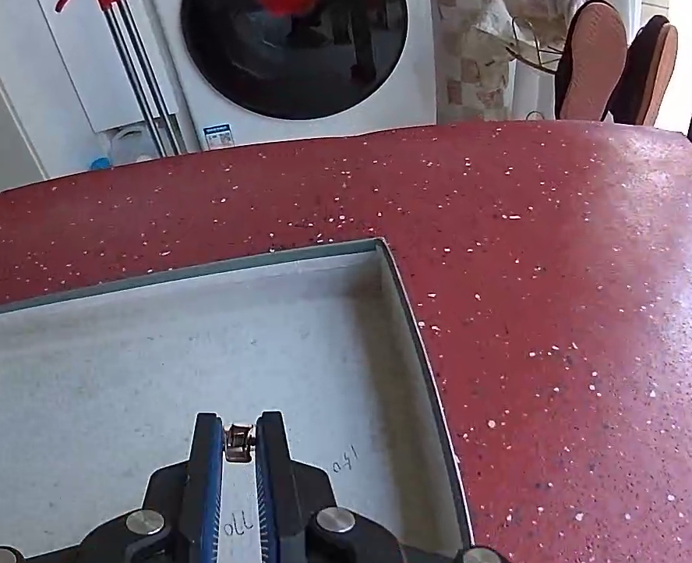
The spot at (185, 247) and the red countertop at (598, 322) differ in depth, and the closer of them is the red countertop at (598, 322).
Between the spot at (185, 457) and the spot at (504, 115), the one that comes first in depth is the spot at (185, 457).
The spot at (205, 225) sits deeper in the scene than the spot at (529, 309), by 7.1 centimetres.
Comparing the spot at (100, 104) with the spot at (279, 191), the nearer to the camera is the spot at (279, 191).
